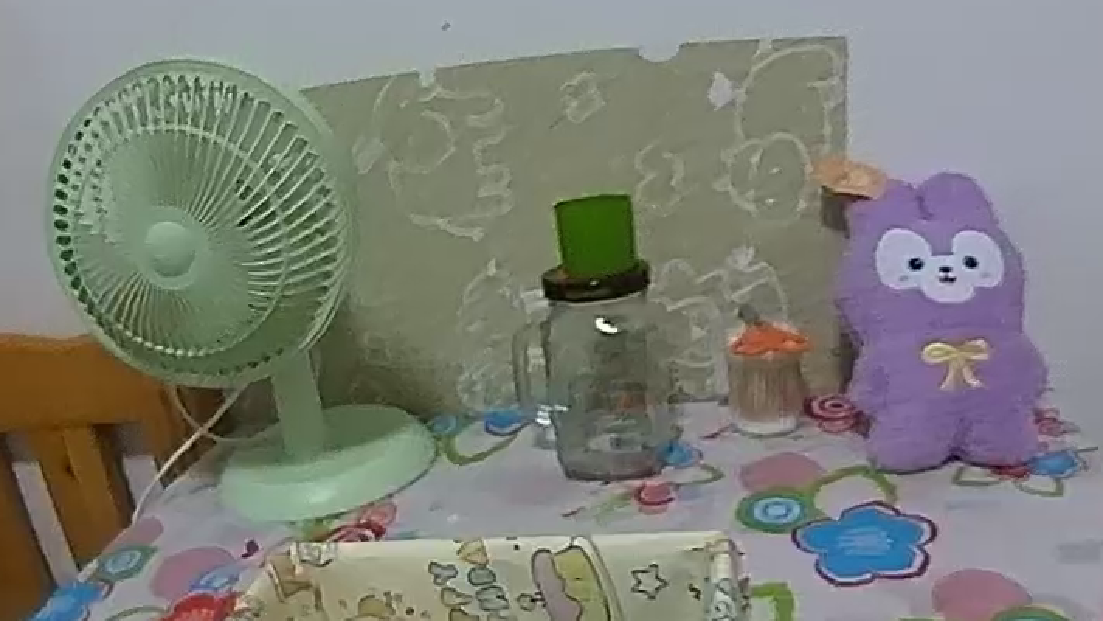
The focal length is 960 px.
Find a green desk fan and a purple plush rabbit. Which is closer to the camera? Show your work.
Green desk fan: at (202, 204), depth ≈ 50.3 cm
Purple plush rabbit: at (951, 373), depth ≈ 61.0 cm
Depths: 50.3 < 61.0
Closer: green desk fan
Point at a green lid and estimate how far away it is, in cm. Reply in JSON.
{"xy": [598, 225], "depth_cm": 60.1}
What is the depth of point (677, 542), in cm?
37.9
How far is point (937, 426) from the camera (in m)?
0.614
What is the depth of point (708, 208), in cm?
72.4
